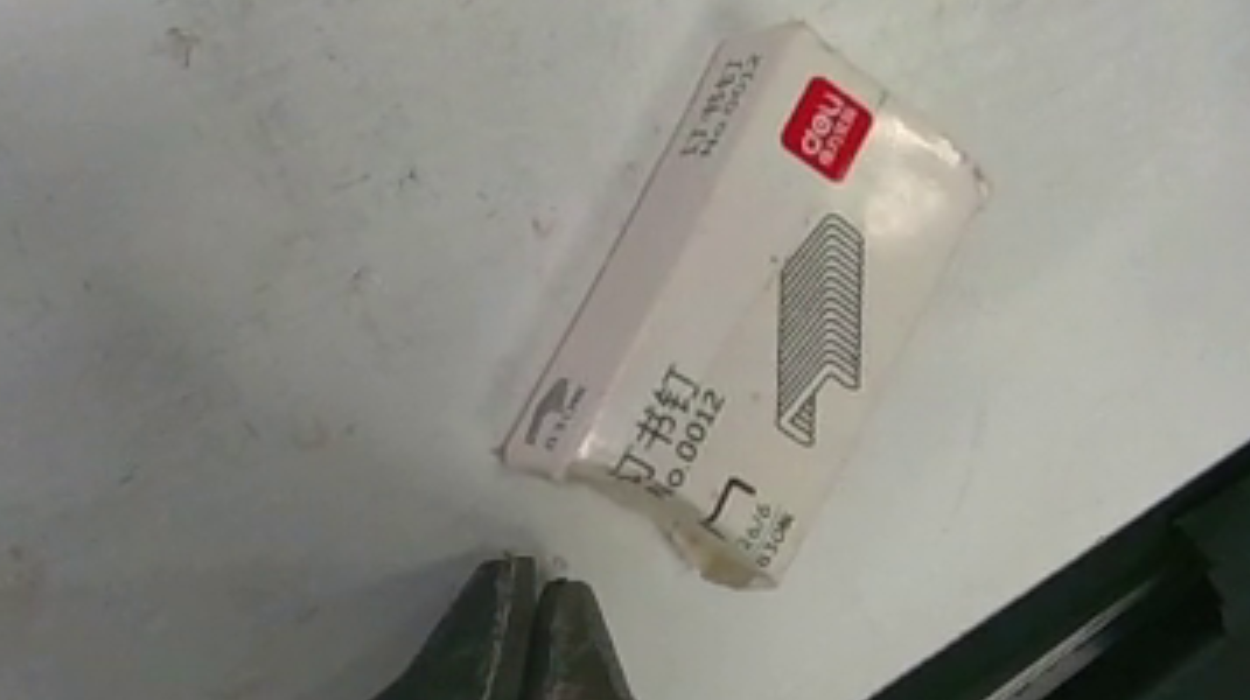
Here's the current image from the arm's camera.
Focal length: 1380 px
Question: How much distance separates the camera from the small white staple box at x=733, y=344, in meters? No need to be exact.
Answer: 0.14m.

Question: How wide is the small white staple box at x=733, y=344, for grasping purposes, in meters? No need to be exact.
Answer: I'd estimate 0.03m.

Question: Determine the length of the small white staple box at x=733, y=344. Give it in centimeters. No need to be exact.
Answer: Roughly 5cm at its longest.

